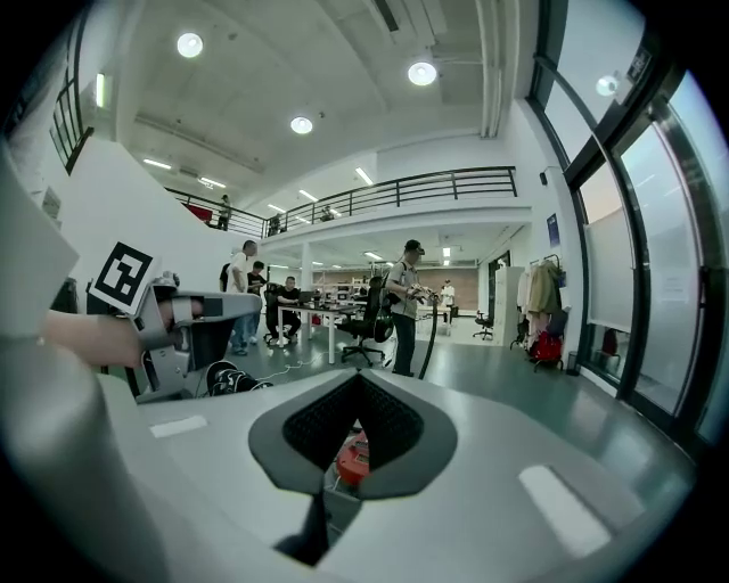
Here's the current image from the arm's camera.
In this image, the depth of the surface at (491, 223) is roughly 8.6 ft.
In this image, the depth of the surface at (359, 126) is roughly 11.2 ft.
In this image, the depth of the surface at (264, 339) is roughly 9.4 ft.
In this image, the depth of the surface at (283, 305) is roughly 8.4 ft.
